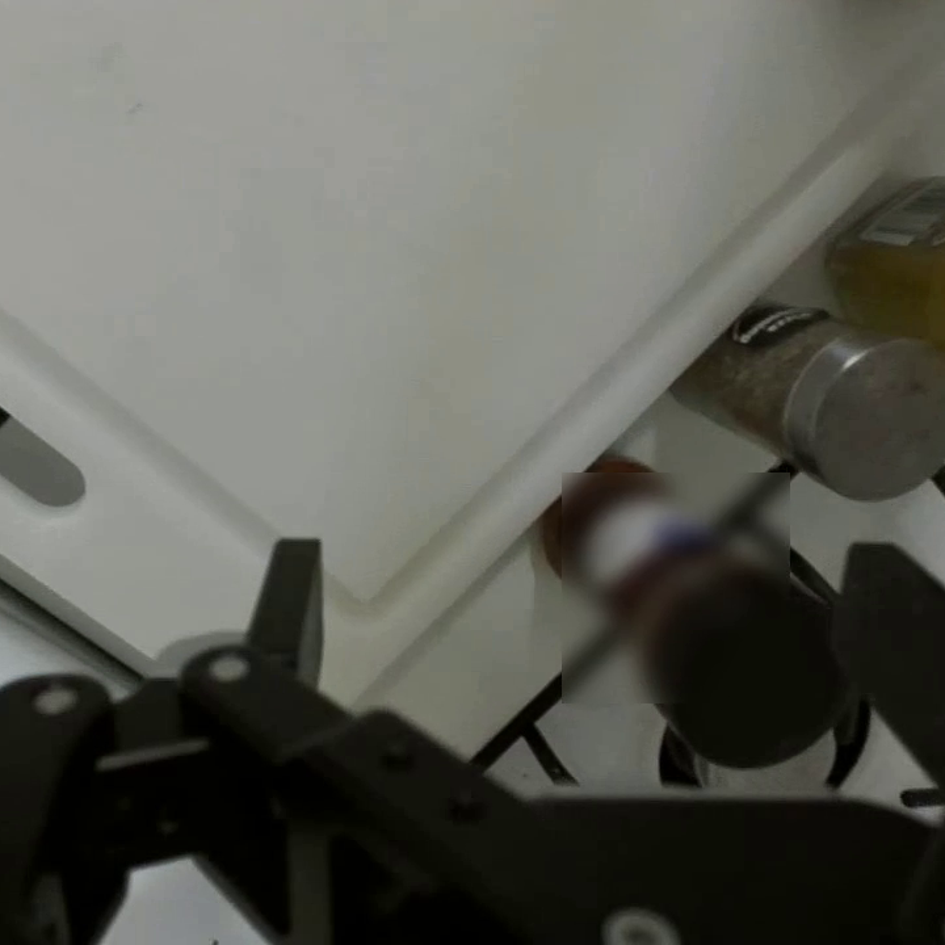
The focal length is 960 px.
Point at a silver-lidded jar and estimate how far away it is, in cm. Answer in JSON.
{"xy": [839, 395], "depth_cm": 24.7}
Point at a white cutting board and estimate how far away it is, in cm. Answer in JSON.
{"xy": [326, 247], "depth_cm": 25.8}
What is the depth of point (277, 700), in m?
0.11
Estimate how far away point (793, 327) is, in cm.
27.7
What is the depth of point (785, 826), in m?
0.09
